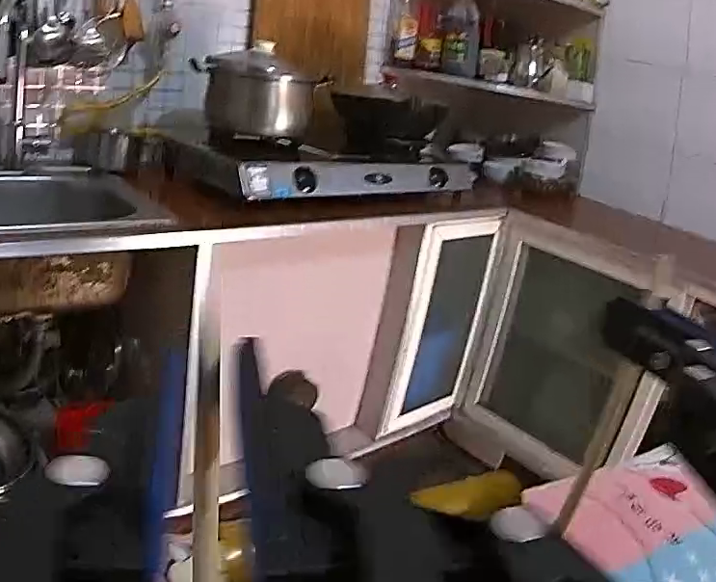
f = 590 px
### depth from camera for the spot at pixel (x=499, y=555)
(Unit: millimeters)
Approximately 67 millimeters.

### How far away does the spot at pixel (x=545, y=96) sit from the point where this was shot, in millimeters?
It's about 1769 millimeters away.

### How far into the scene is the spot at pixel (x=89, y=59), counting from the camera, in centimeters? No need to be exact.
I'd say 117 centimeters.

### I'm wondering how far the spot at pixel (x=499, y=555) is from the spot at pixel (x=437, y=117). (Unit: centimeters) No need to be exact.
Estimated: 151 centimeters.

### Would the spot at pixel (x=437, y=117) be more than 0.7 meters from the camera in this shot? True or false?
True.

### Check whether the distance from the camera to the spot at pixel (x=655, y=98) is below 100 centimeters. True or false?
False.

